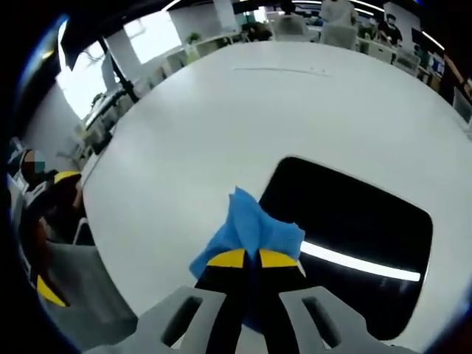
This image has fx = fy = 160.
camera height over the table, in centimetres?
14.7 centimeters.
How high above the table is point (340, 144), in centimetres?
0.0 centimeters.
